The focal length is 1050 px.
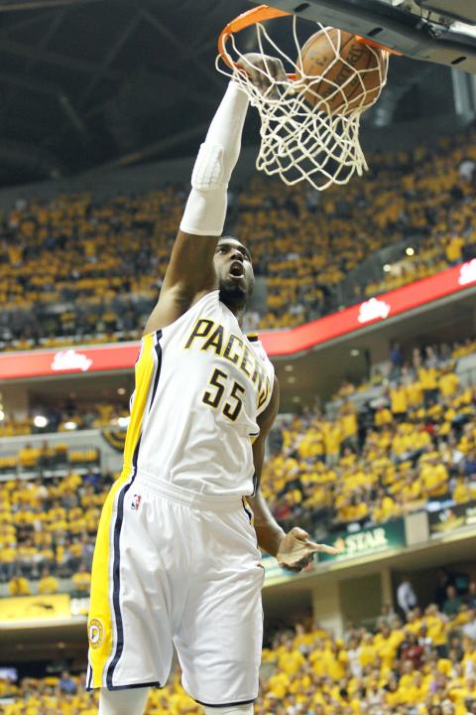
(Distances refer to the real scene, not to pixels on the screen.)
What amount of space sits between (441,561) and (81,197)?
1693 centimetres

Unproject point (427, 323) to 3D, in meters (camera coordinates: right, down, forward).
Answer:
(4.08, -0.73, 22.45)

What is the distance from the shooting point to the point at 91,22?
25.7 metres

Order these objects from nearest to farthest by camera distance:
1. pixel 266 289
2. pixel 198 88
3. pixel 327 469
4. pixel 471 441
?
pixel 471 441, pixel 327 469, pixel 266 289, pixel 198 88

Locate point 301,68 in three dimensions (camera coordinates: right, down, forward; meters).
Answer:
(0.26, -1.19, 4.30)

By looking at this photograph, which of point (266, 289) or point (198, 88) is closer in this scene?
point (266, 289)

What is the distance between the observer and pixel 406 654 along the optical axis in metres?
13.5

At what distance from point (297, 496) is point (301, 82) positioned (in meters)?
14.7

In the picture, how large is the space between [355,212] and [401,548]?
1162 cm

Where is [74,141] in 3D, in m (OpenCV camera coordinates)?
(-4.77, -6.30, 30.56)

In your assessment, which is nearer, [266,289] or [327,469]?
[327,469]

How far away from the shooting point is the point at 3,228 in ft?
97.4

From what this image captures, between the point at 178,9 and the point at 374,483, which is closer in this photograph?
the point at 374,483

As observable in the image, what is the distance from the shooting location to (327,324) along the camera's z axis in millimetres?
22875

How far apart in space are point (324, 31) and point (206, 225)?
4.31 ft

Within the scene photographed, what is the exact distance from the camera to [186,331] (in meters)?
3.52

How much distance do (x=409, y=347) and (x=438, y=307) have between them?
89.2 inches

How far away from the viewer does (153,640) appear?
3209 millimetres

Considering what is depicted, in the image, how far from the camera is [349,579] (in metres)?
19.8

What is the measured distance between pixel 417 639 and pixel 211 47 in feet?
57.8

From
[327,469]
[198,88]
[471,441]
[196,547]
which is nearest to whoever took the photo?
[196,547]

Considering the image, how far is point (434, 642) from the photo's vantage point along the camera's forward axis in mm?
13500

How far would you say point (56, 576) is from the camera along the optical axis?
61.7 ft
